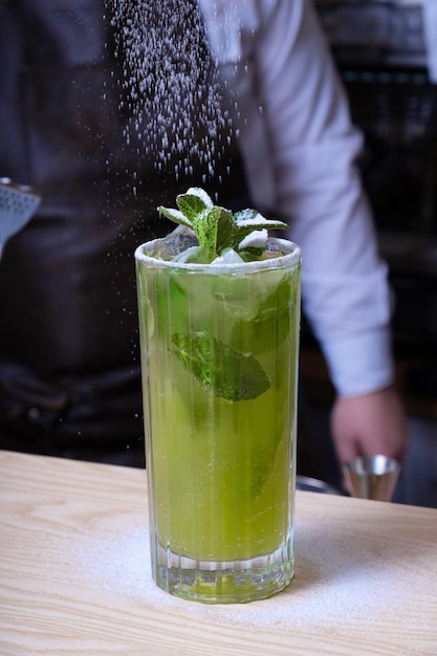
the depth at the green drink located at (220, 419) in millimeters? About 660 mm.
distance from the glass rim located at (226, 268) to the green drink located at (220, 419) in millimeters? Roughly 72 mm in a straight line.
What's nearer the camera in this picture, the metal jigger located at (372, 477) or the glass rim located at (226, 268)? The glass rim.
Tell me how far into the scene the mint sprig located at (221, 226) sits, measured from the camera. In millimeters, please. That's 654 mm.
